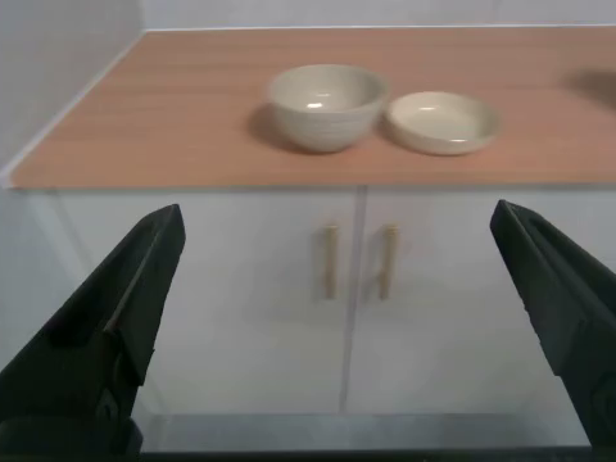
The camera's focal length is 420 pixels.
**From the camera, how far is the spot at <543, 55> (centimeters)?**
68.1 centimeters

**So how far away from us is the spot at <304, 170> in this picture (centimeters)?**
42.6 centimeters

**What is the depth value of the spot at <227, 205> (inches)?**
18.2 inches

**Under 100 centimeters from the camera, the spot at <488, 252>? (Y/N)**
Y

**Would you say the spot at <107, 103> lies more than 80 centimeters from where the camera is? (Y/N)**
N

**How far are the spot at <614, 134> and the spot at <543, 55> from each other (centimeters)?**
26.4 centimeters

